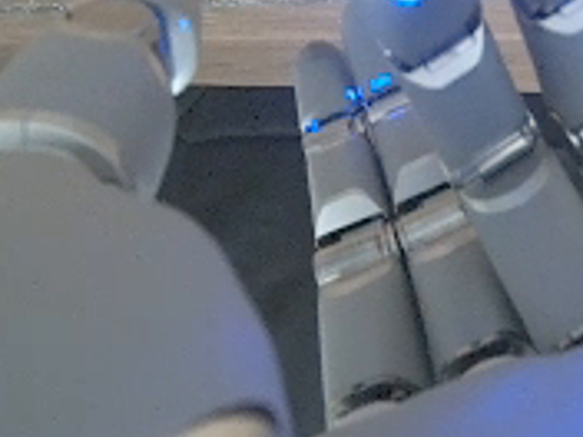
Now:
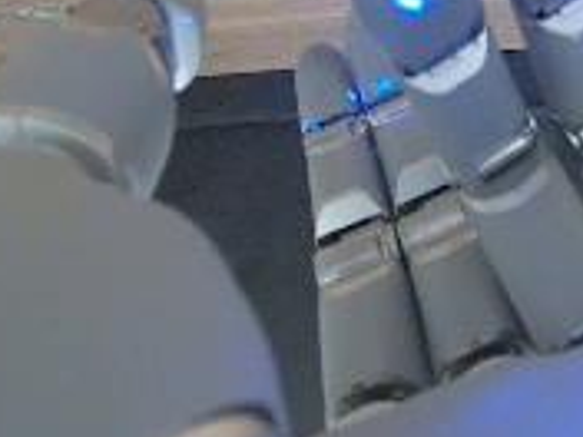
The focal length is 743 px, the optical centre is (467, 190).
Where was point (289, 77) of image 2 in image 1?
hidden
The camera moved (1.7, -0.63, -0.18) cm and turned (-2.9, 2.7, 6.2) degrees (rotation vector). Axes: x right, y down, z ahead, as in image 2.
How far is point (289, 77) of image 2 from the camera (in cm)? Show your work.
Same point in image 1: hidden, so can't triangulate
Estimated depth ≈ 76.4 cm
